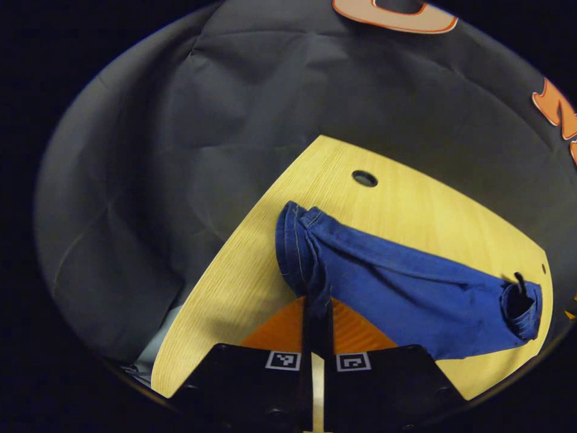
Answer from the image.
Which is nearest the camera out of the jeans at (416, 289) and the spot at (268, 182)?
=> the jeans at (416, 289)
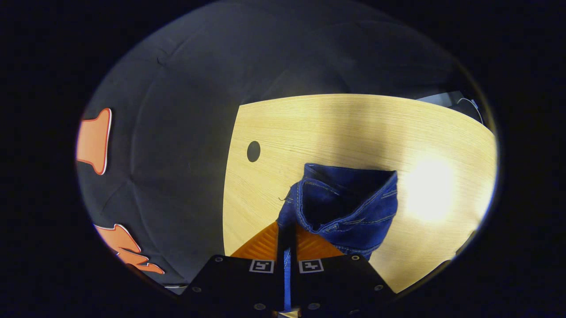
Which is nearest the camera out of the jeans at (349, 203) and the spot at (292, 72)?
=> the jeans at (349, 203)
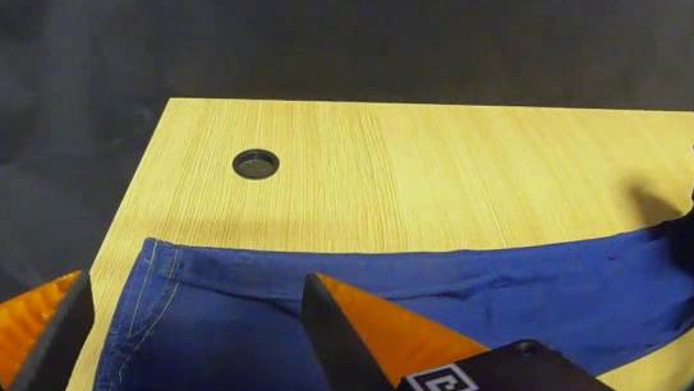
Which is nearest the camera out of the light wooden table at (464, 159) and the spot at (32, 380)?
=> the spot at (32, 380)
